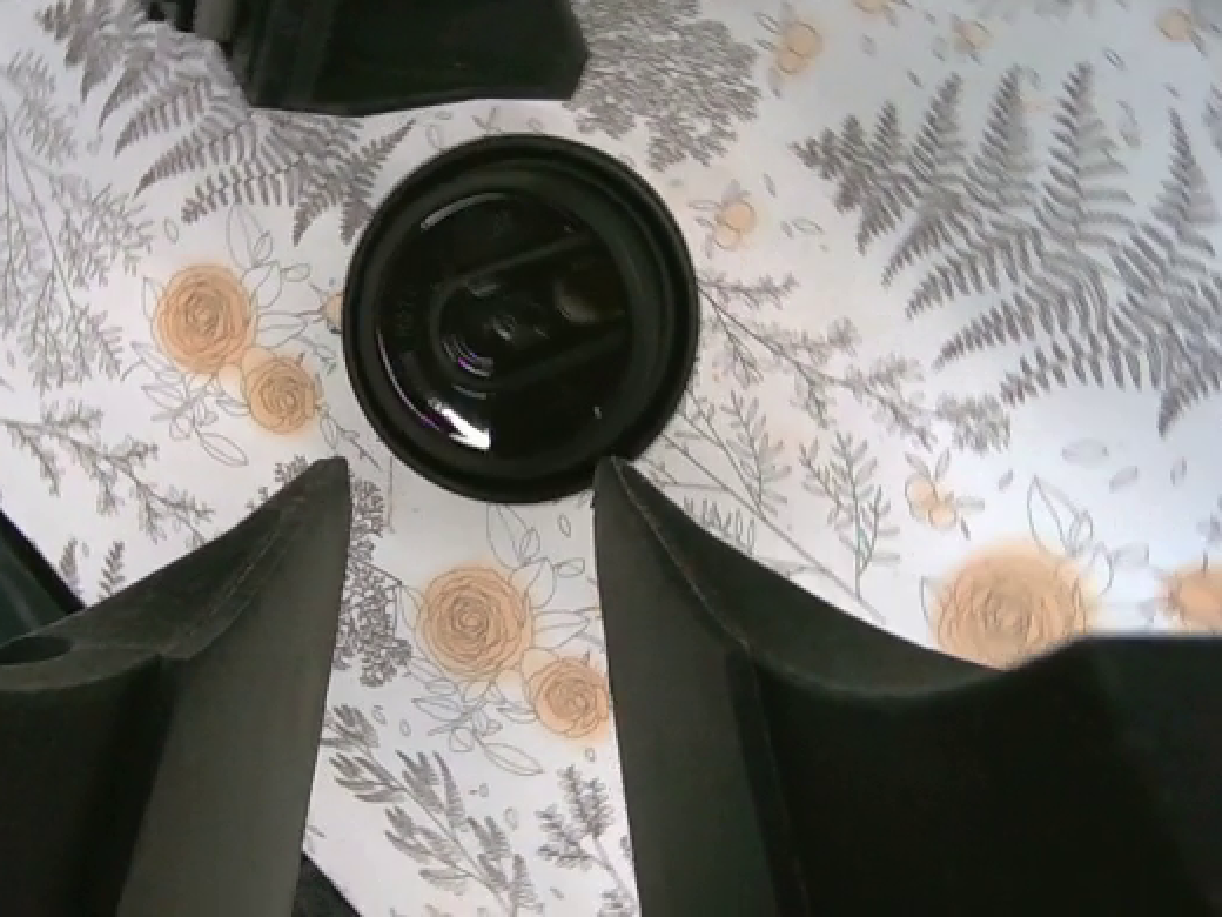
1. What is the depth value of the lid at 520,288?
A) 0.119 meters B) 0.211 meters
B)
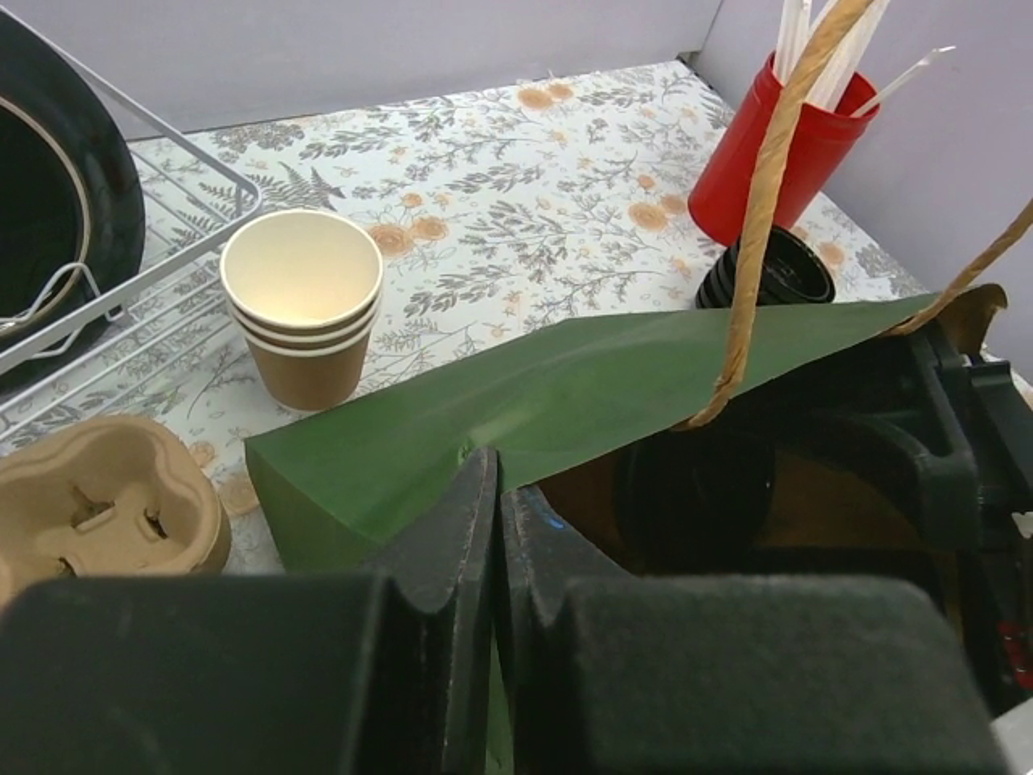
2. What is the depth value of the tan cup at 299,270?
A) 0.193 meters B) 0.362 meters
B)
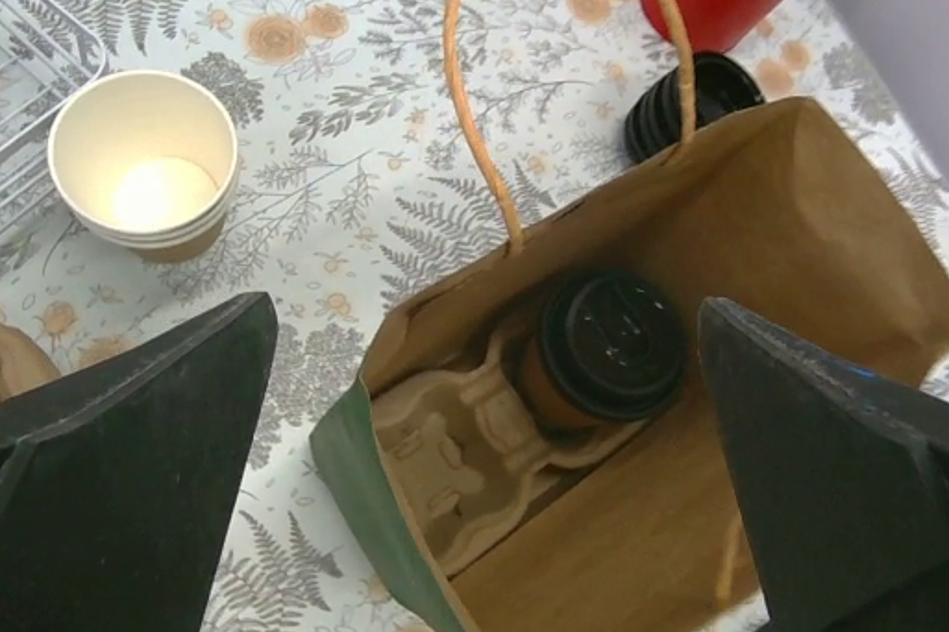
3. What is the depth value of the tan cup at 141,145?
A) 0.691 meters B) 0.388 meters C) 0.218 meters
B)
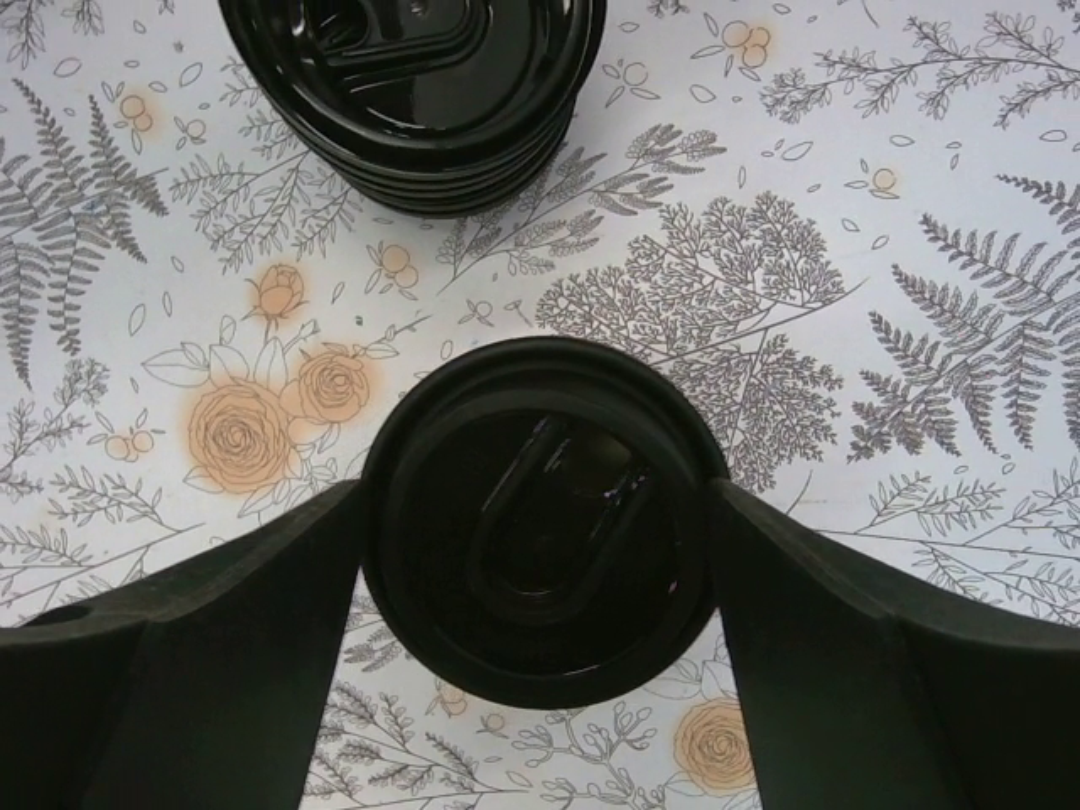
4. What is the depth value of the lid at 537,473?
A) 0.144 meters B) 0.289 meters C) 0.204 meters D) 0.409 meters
A)
